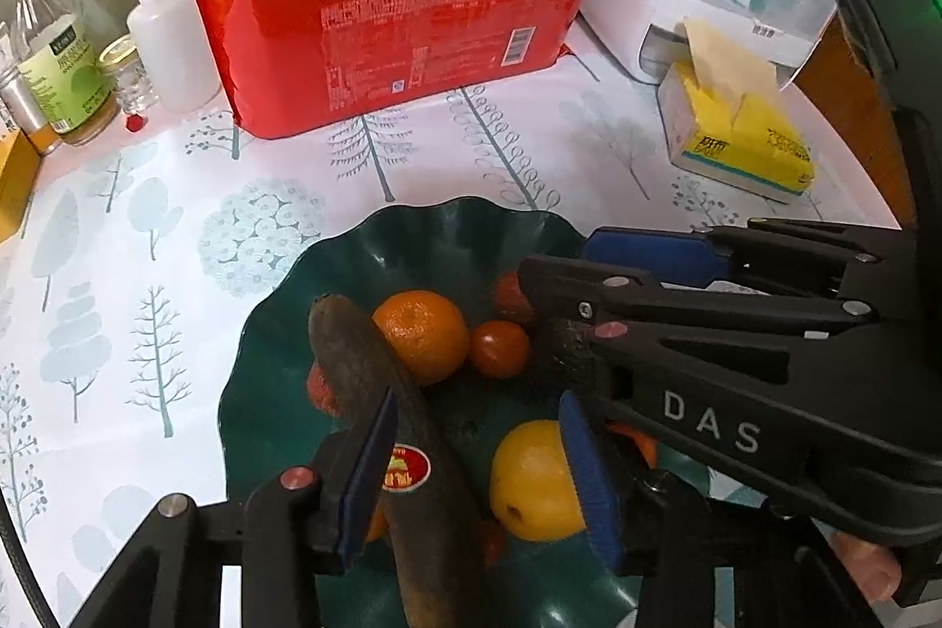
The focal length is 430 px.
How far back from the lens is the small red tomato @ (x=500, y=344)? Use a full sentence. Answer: From the viewpoint of this photo, the small red tomato @ (x=500, y=344) is 19.9 centimeters away.
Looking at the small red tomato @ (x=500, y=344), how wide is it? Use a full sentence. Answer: The small red tomato @ (x=500, y=344) is roughly 2.7 centimeters across.
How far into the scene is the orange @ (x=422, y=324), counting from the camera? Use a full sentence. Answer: The scene depth at the orange @ (x=422, y=324) is 18.7 centimeters.
